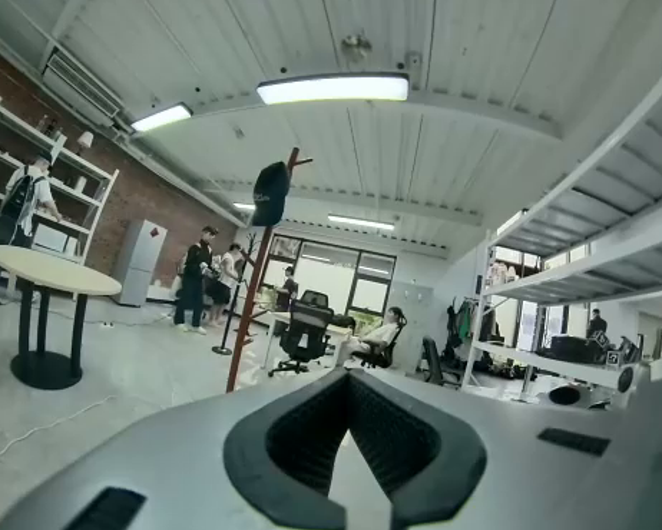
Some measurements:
<question>Measure the spot at pixel (x=245, y=191) to the spot at pixel (x=450, y=328), straight line. Use metres.</question>
<answer>around 4.9 metres</answer>
<question>What is the direct line distance between the spot at pixel (x=171, y=325) and the spot at pixel (x=427, y=255) (metres)?</question>
<answer>around 4.9 metres</answer>
<question>Depth reading at the spot at pixel (x=171, y=325) (metres)?</question>
<answer>around 2.8 metres</answer>
<question>Length of the straight line joining the spot at pixel (x=444, y=300) and the spot at pixel (x=343, y=320) (metres)?</question>
<answer>around 2.5 metres</answer>
